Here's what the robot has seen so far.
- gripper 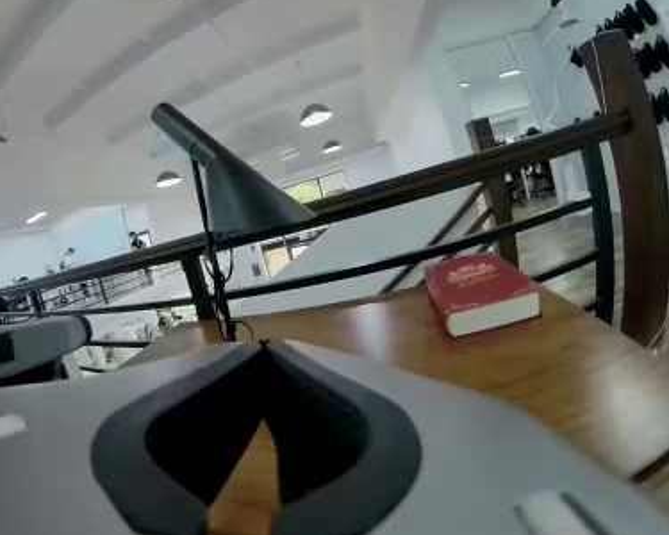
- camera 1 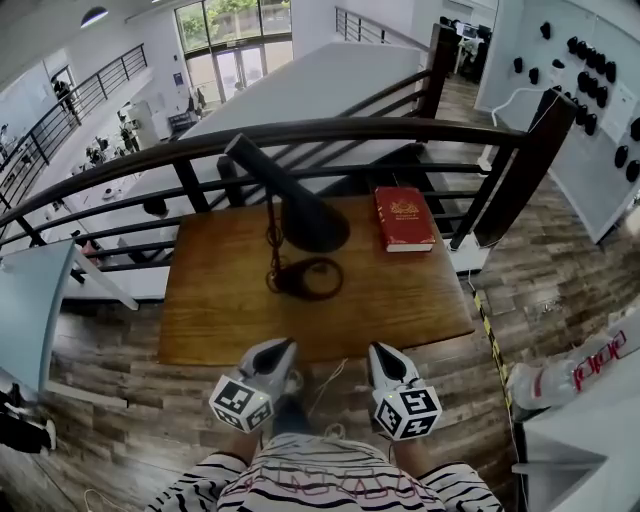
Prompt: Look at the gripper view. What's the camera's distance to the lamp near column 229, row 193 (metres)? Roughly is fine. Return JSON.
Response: {"estimate_m": 0.3}

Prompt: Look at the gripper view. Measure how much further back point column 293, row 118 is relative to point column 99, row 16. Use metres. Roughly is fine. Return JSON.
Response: {"estimate_m": 4.3}

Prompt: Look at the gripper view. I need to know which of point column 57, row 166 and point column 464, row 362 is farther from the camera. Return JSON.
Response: {"estimate": "point column 57, row 166"}

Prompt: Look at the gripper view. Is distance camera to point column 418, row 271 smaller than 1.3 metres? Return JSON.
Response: {"estimate": false}

